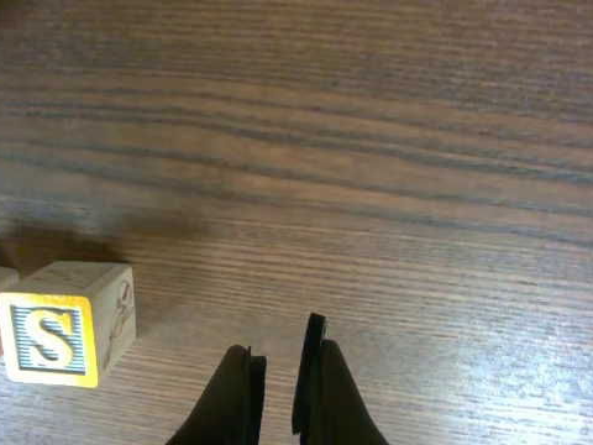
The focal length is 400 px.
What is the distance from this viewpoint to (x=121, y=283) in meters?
0.13

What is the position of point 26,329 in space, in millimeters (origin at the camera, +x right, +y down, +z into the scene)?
(-82, 32, 113)

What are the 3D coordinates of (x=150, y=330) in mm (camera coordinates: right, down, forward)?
(-55, 41, 147)

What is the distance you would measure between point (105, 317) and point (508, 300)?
13.4cm

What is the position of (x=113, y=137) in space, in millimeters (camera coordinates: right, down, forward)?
(-63, -29, 132)

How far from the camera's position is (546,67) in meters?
0.13

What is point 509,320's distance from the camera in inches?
5.71

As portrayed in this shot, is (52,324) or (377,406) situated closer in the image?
(52,324)

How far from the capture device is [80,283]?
0.12 metres

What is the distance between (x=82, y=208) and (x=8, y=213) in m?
0.03

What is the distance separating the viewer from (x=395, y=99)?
5.11 inches

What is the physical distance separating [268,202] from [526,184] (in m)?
0.08

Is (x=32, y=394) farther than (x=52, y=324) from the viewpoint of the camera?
Yes

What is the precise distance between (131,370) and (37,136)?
0.307 ft

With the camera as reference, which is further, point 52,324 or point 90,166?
point 90,166

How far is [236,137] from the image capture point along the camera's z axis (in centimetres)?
13.2

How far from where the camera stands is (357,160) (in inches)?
5.26

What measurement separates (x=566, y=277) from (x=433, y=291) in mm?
43

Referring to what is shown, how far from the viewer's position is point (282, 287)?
143mm

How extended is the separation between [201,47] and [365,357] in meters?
0.12

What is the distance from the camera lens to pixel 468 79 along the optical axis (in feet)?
0.42
